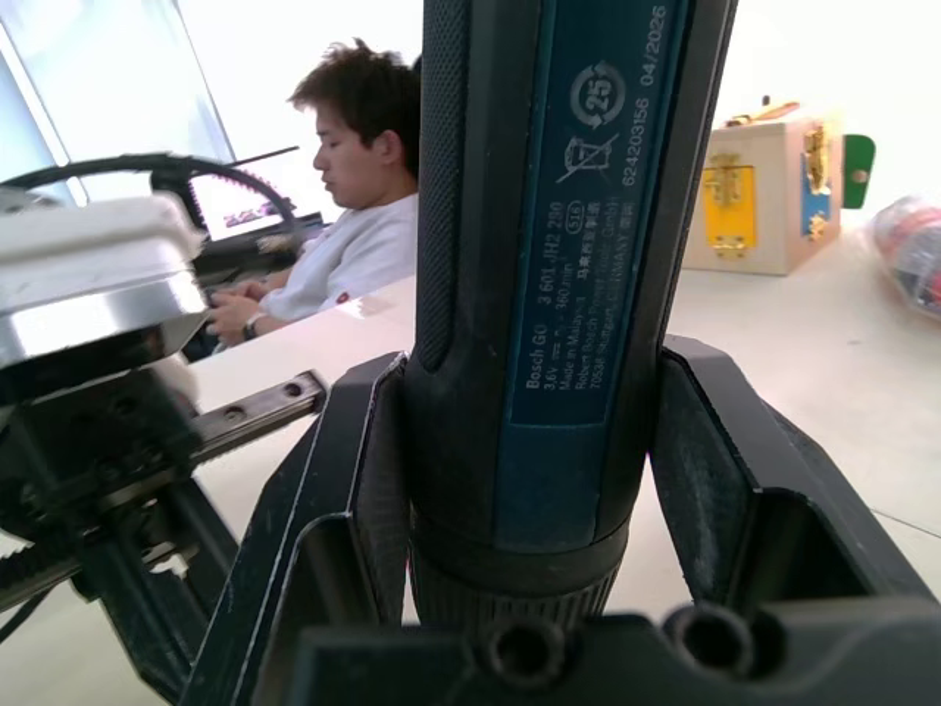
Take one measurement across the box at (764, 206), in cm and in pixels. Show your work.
Real span ≈ 12.9 cm
Edges: (759, 272), (771, 121)
Span in pixels = sqrt((771 - 759)^2 + (272 - 121)^2) = 151 px
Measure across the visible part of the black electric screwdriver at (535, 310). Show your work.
Real span ≈ 3.2 cm
Edges: (420, 304), (666, 317)
Span in pixels = sqrt((666 - 420)^2 + (317 - 304)^2) = 246 px
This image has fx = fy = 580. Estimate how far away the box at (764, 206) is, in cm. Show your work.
Distance from the camera = focal length * real span / span in pixels = 580 * 12.9 / 151 = 49.5 cm
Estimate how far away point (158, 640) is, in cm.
11.5
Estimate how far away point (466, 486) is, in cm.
8.4
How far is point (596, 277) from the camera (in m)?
0.07
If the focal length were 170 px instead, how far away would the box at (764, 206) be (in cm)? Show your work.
Distance from the camera = focal length * real span / span in pixels = 170 * 12.9 / 151 = 14.5 cm
